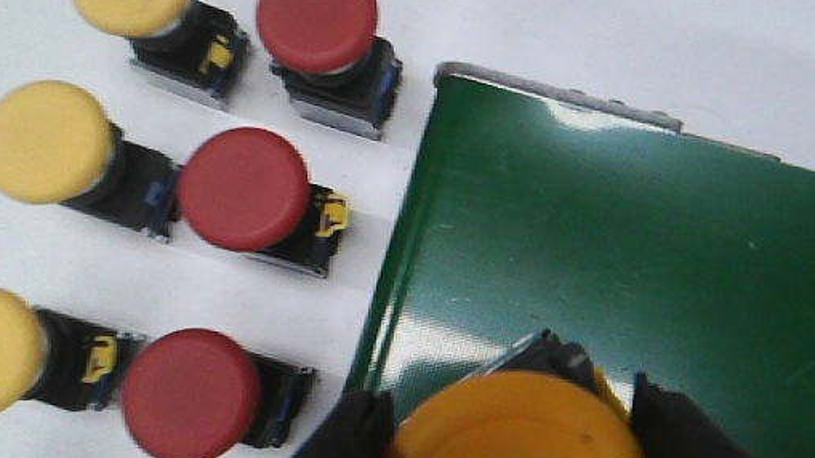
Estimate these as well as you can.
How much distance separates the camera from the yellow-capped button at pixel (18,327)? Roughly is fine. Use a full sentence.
Seen from the camera, the yellow-capped button at pixel (18,327) lies at a depth of 23 centimetres.
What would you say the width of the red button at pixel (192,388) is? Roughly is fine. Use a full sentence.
The red button at pixel (192,388) is approximately 4 centimetres in width.
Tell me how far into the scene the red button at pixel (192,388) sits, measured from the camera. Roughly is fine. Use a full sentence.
The camera sees the red button at pixel (192,388) at a depth of 22 centimetres.
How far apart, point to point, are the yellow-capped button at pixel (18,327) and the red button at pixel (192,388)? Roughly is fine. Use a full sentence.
From the yellow-capped button at pixel (18,327) to the red button at pixel (192,388) it is 5 centimetres.
